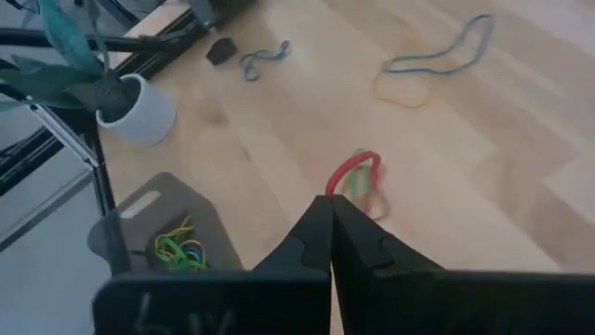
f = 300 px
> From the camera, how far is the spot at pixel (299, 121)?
about 42.0 cm
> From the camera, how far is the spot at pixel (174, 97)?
about 53.1 cm
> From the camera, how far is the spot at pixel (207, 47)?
about 55.2 cm
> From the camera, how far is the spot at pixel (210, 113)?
about 48.6 cm
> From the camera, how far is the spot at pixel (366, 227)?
about 8.1 cm
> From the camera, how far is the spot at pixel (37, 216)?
about 55.8 cm
